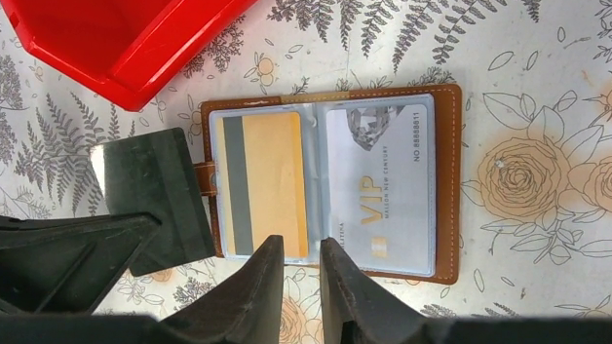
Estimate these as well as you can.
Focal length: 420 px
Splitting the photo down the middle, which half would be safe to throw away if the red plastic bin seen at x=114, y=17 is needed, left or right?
right
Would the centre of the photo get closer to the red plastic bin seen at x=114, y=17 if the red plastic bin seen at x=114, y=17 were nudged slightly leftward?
no
